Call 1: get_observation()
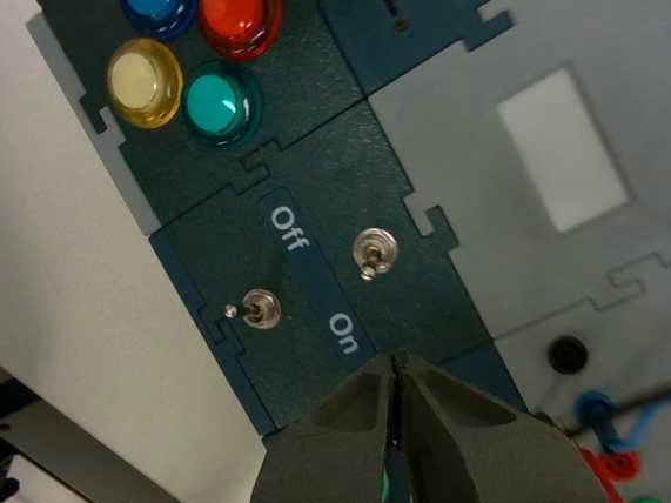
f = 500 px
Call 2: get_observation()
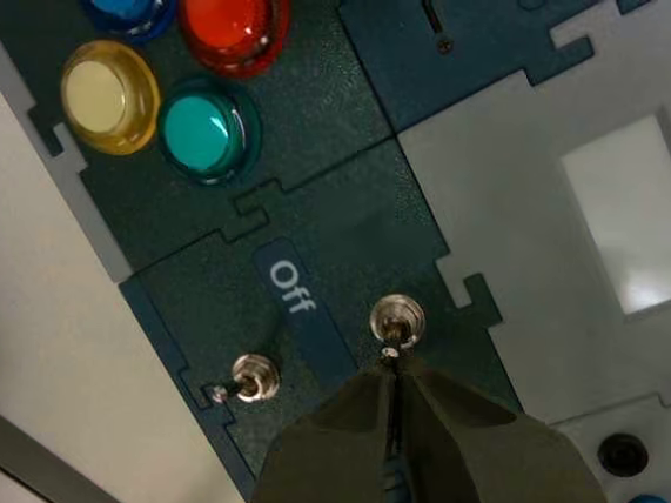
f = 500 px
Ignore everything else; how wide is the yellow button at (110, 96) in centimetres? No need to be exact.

3

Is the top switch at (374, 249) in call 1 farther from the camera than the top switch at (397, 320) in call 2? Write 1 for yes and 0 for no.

1

